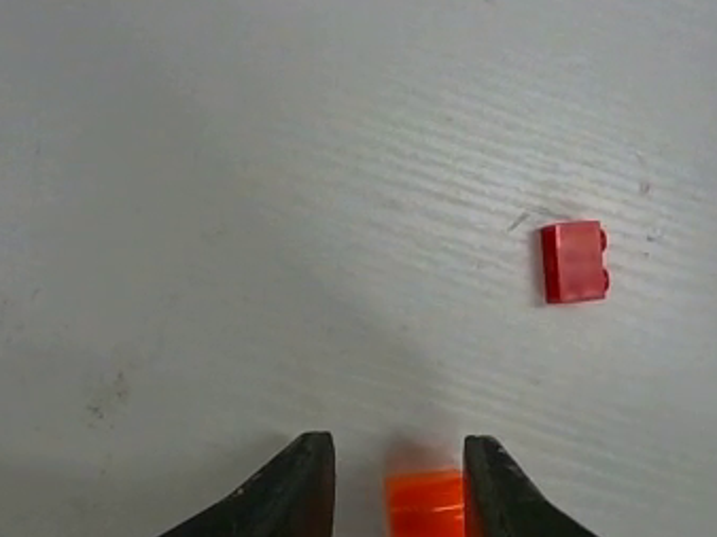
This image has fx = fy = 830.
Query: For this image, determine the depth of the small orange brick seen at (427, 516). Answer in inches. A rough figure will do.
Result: 6 inches
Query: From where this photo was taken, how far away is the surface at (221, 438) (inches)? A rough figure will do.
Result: 6 inches
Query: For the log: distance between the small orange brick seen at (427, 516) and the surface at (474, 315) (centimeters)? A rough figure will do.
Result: 4 centimeters
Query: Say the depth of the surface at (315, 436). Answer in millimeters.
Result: 152 millimeters
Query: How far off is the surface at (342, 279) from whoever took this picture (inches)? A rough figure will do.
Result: 6 inches
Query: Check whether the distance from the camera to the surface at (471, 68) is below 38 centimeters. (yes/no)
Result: yes
